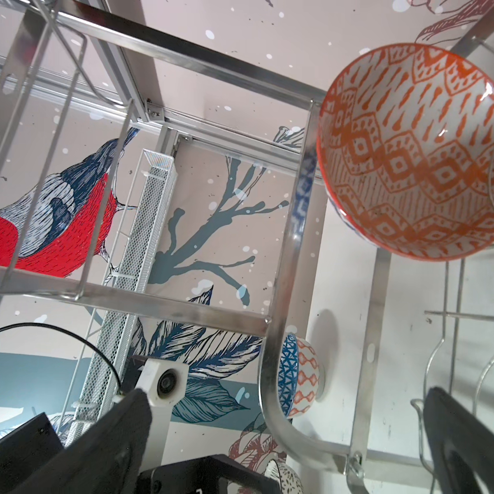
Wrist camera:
How far should you strafe to line up with the orange-white bowl near (x=421, y=149), in cm? 9.4 cm right, approximately.
How much distance separates the camera from the orange-white bowl near (x=421, y=149), in cm? The camera is 18.9 cm from the orange-white bowl near (x=421, y=149).
In the wrist cam view, is the orange-white bowl near (x=421, y=149) up or down from where the gripper points, and by how much, in cm? Should be 5.6 cm up.
